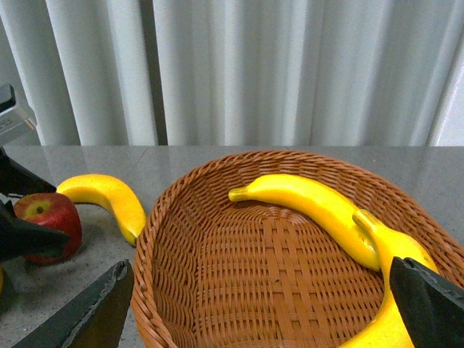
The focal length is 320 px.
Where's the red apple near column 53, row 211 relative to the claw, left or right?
left
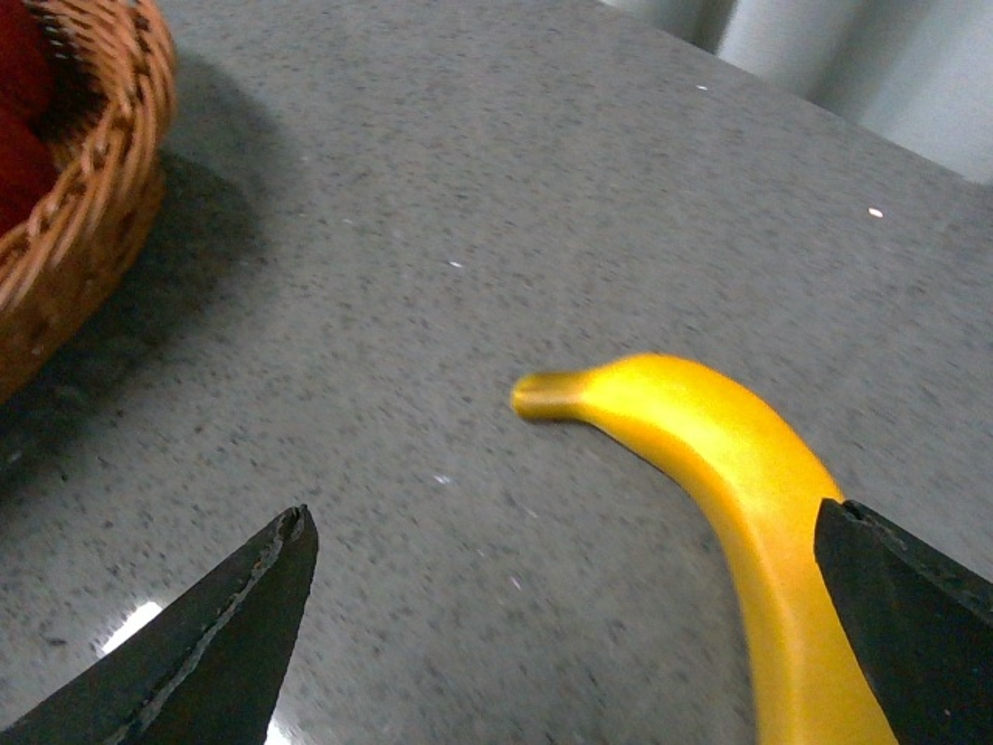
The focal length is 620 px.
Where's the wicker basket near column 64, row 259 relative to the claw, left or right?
left
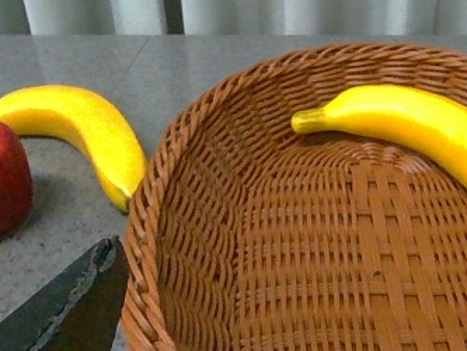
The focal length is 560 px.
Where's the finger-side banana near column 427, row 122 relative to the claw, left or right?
right
